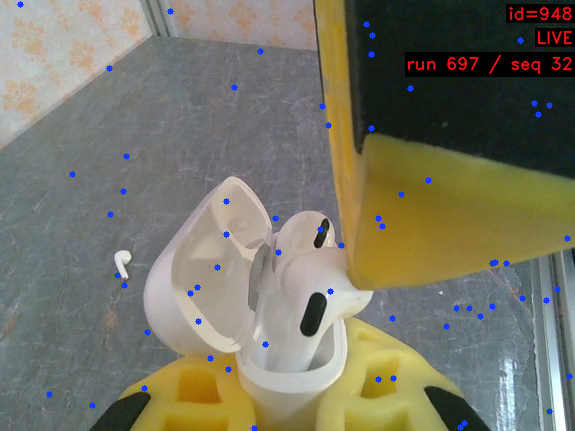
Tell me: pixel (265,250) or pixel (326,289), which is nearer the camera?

pixel (326,289)

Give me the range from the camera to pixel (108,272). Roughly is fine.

37 centimeters

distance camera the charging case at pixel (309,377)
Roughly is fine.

6 centimeters

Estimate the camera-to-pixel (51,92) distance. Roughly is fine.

59 centimeters

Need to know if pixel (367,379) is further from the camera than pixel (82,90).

no

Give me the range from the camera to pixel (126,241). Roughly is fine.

39 centimeters

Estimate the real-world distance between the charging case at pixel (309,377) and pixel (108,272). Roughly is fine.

36 centimeters

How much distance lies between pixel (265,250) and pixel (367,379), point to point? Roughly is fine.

4 centimeters

